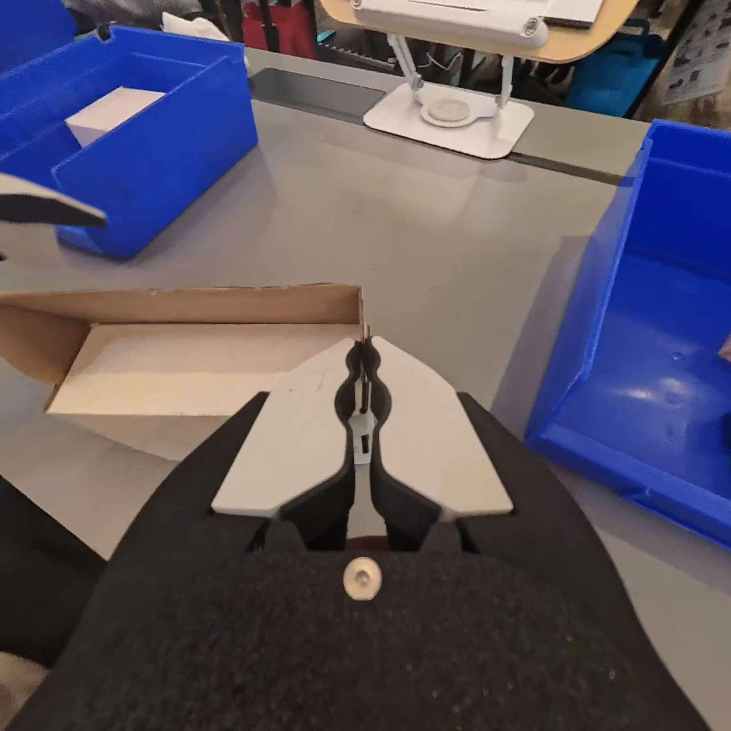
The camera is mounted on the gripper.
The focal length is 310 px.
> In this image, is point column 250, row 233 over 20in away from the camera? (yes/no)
no
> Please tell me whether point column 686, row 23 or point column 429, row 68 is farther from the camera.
point column 429, row 68
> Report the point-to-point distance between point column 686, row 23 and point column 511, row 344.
92.3in
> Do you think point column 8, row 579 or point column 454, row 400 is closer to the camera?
point column 454, row 400
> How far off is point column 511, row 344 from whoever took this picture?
11.0in
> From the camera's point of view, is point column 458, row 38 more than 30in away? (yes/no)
no
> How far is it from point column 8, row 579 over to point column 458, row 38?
26.2in
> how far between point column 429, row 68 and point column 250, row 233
102.3in
